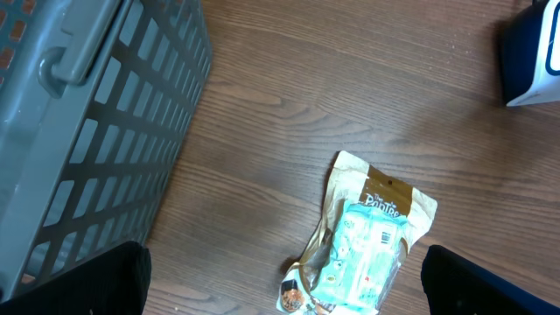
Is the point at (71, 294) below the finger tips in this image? Yes
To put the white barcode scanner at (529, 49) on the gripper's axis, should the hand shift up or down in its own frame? Up
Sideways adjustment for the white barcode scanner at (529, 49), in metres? Right 0.30 metres
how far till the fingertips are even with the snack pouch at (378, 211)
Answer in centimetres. 21 centimetres
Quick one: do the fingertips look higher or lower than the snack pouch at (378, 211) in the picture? Lower
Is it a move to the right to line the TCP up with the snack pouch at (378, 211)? Yes
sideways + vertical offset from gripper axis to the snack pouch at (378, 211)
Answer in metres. Right 0.12 metres; down 0.14 metres
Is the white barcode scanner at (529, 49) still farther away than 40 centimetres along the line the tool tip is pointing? No
